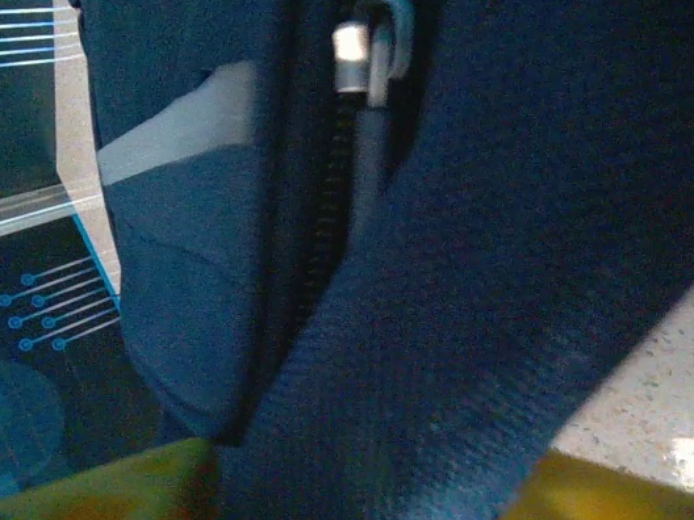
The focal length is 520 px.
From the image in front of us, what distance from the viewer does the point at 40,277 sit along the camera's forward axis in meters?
0.777

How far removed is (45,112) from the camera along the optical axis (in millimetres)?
618

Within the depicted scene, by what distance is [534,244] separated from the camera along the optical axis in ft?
0.204

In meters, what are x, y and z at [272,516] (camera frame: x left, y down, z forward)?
(0.011, 0.037, 0.072)

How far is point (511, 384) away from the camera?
0.206 feet

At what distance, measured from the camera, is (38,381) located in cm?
73.2

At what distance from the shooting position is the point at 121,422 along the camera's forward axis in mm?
766

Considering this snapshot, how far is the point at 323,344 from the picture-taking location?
2.77 inches

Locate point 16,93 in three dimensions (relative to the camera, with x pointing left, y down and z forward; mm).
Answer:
(368, -185, 564)

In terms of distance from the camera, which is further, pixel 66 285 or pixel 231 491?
pixel 66 285

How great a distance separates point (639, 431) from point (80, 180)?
2.217ft

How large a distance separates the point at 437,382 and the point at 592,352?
0.062ft

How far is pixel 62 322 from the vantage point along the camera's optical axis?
77.2cm

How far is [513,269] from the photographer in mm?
63

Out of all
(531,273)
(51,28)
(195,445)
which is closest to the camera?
(531,273)

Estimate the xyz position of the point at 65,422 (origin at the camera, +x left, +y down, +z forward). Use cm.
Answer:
(41.0, 23.6, 73.0)

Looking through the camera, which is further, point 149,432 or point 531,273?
point 149,432

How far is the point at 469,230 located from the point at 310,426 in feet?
0.111

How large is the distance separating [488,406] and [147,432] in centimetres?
82.4

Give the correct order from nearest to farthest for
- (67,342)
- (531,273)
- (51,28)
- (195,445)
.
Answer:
(531,273)
(195,445)
(51,28)
(67,342)

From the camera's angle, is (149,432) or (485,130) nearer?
(485,130)

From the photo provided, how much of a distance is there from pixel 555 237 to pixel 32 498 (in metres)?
0.076
